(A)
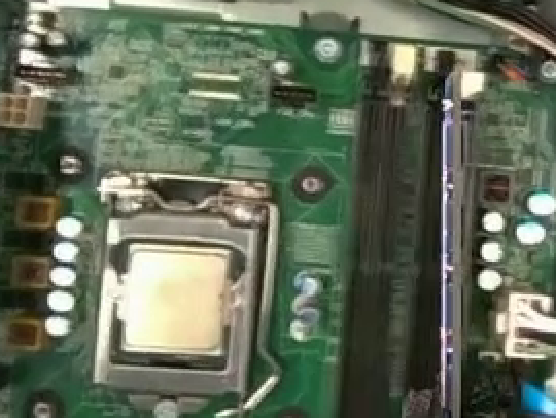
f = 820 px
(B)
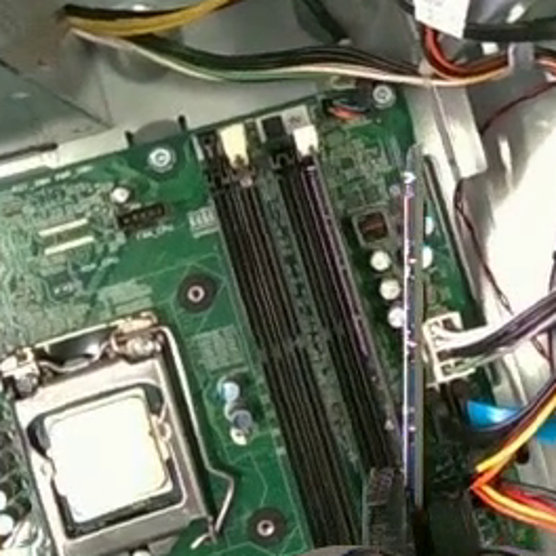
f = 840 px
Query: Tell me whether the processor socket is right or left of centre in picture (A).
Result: left
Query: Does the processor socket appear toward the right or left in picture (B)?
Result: left
